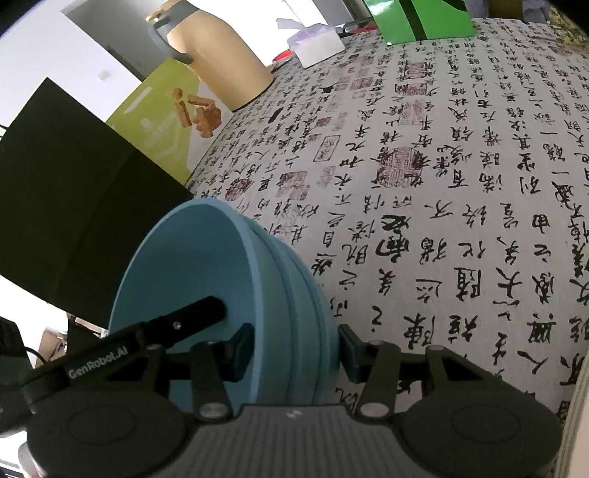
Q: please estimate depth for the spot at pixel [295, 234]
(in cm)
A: approximately 27.0 centimeters
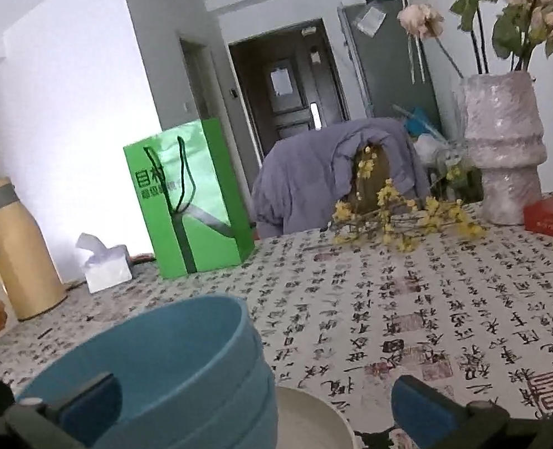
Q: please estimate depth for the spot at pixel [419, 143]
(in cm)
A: approximately 232.1 centimeters
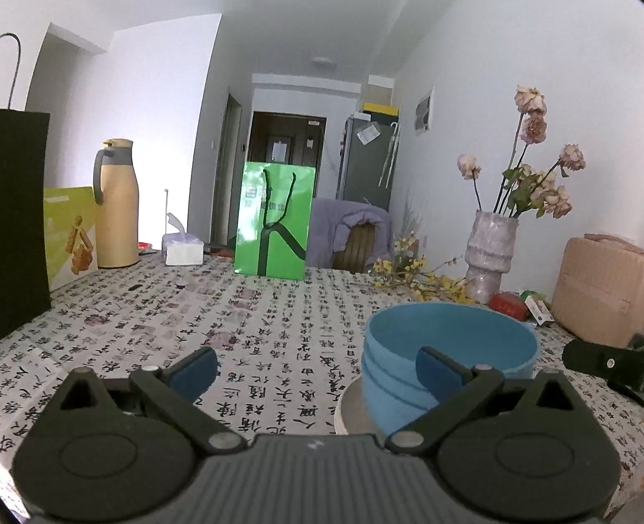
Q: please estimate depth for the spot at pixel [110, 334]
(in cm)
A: approximately 38.7 centimeters
